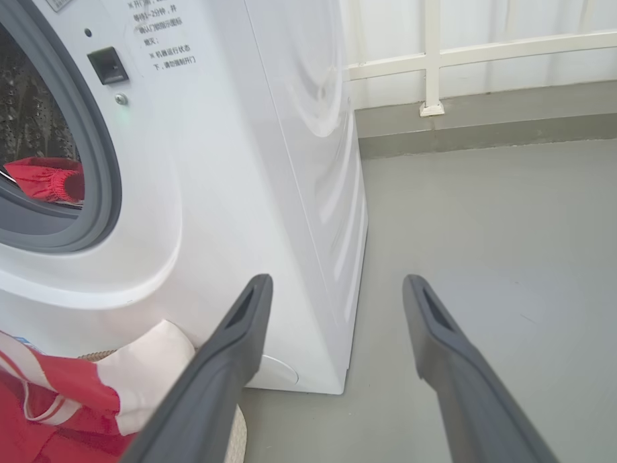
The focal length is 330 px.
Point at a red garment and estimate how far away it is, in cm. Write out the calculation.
Pixel: (48, 176)
Edge pixels: (44, 157), (44, 200)
Size in pixels = 200 - 157 = 43 px
Physical size ≈ 5.2 cm
Distance from the camera = focal length · physical size / size in pixels = 330 · 5.2 / 43 = 39.9 cm
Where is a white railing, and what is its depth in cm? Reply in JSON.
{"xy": [465, 54], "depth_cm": 81.2}
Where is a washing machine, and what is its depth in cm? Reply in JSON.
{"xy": [173, 85], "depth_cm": 19.3}
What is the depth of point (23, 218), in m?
0.363
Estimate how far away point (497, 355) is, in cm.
44.0
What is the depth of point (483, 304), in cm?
50.6
